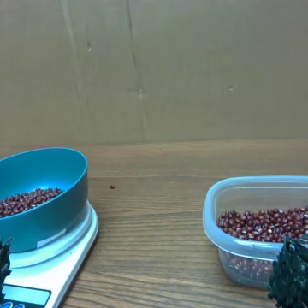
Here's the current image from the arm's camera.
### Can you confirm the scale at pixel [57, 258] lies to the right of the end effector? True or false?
false

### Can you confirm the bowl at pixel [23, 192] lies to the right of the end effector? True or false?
false

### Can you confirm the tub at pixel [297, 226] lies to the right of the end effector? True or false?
true

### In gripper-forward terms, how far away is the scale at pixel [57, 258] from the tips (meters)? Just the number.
0.168

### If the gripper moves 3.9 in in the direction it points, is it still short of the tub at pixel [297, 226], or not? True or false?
true

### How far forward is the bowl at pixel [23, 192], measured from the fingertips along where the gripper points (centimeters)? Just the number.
27.8

